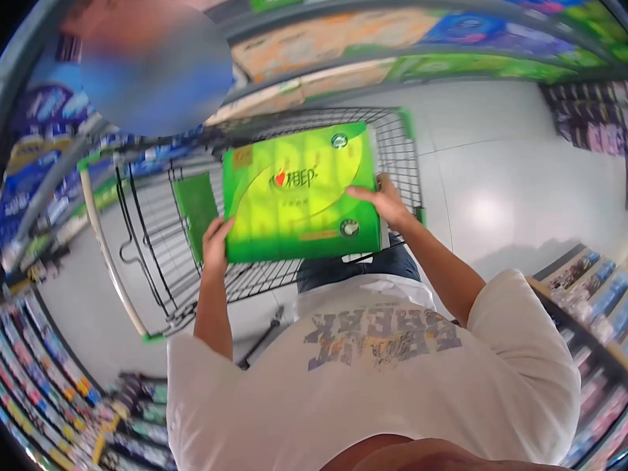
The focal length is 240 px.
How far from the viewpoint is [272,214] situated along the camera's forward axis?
47.8 centimetres

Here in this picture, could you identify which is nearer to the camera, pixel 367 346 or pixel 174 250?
pixel 367 346

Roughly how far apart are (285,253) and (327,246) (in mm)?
85

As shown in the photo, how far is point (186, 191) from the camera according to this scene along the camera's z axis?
0.635 metres

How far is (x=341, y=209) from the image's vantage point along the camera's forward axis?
446 mm

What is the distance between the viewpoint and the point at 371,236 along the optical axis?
0.438 metres

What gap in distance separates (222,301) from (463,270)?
0.456 metres

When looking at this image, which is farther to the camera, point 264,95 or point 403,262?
point 264,95

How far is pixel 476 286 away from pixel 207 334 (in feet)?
1.584

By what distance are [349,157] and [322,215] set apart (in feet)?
0.408

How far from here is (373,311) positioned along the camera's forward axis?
0.329m

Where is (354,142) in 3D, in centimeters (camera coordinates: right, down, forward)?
(7.7, -18.2, 44.7)

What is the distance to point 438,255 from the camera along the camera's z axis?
37.6cm

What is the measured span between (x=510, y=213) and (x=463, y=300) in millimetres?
1470

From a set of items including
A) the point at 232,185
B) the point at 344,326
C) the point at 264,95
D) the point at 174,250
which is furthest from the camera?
the point at 264,95

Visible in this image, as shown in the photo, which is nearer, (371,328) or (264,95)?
(371,328)

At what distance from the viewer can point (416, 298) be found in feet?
1.828

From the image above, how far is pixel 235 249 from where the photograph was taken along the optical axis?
1.639 feet

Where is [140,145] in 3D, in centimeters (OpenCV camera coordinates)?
(-68.0, -34.7, 71.7)

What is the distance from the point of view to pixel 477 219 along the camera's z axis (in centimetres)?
130.9

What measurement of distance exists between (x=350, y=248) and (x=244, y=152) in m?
0.313

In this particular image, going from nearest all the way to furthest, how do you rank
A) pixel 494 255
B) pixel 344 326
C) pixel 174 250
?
pixel 344 326 < pixel 174 250 < pixel 494 255

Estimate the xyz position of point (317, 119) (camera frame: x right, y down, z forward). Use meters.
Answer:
(0.014, -0.598, 1.150)
